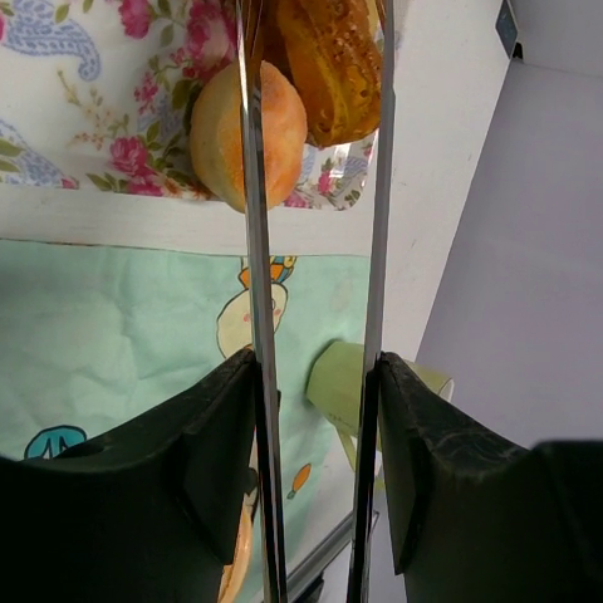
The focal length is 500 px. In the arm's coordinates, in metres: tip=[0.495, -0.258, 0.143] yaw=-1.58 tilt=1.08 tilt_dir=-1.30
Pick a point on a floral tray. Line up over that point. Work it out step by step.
Floral tray: at (69, 93)
Spot straight below the gripper: (66, 263)
Gap right in the image ≈ 0.021 m
Gap up in the image ≈ 0.060 m
Image right, in the arm's axes = (cos(yaw), sin(yaw)) = (cos(-1.58), sin(-1.58)) = (-0.009, -1.000)
Image up, in the arm's axes = (-sin(yaw), cos(yaw)) = (1.000, -0.009)
Move = gap right · image right + gap up · image up = 0.021 · (-0.009, -1.000) + 0.060 · (1.000, -0.009) = (0.060, -0.022) m
Target = tip + move = (0.495, -0.258) + (0.060, -0.022) = (0.555, -0.280) m
Length of the move = √(0.060² + (-0.022)²) = 0.064 m
Lined up before the move (within 0.02 m)? 0.064 ≥ 0.02, so no
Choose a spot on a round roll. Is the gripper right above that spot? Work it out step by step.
Round roll: at (216, 157)
Spot straight below the gripper: (66, 263)
Gap right in the image ≈ 0.057 m
Gap up in the image ≈ 0.031 m
Image right, in the arm's axes = (cos(yaw), sin(yaw)) = (cos(-1.58), sin(-1.58)) = (-0.009, -1.000)
Image up, in the arm's axes = (-sin(yaw), cos(yaw)) = (1.000, -0.009)
Move = gap right · image right + gap up · image up = 0.057 · (-0.009, -1.000) + 0.031 · (1.000, -0.009) = (0.030, -0.057) m
Target = tip + move = (0.495, -0.258) + (0.030, -0.057) = (0.525, -0.315) m
Length of the move = √(0.030² + (-0.057)²) = 0.064 m
Lined up (within 0.02 m)? 0.064 ≥ 0.02, so no
